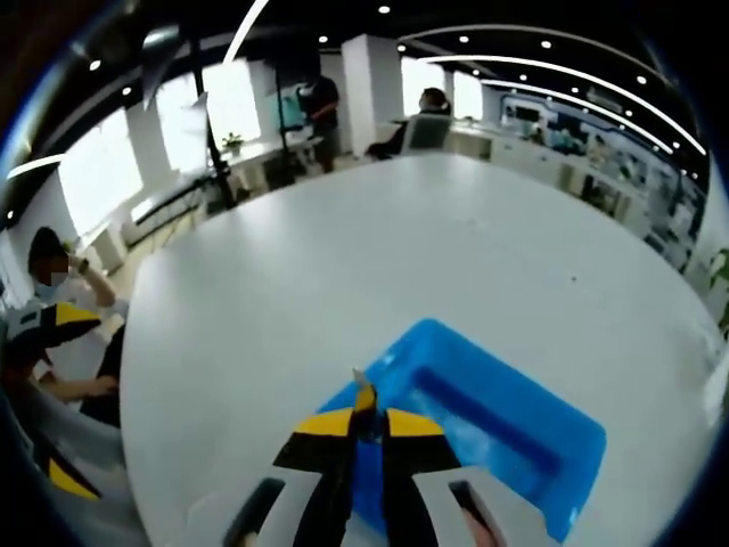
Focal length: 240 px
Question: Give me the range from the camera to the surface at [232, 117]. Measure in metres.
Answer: 2.61 m

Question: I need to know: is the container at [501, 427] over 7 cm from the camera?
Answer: yes

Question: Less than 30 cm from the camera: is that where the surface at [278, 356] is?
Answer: yes

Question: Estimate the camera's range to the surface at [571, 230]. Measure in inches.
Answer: 15 in

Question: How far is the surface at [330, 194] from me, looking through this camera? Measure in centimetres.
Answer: 52 cm

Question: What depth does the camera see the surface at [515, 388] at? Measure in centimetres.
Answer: 13 cm

